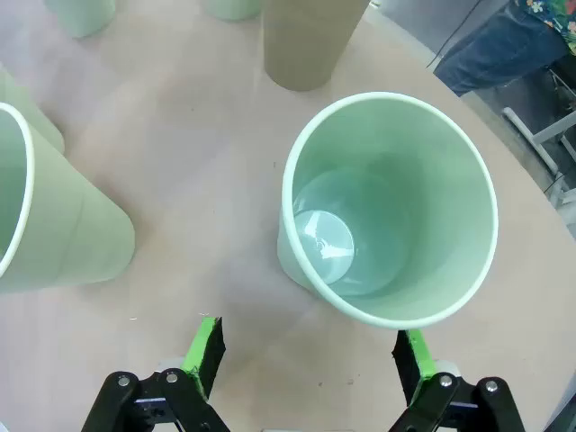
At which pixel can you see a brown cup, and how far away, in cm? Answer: (311, 40), 20.8 cm
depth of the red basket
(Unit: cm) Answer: Red basket not found
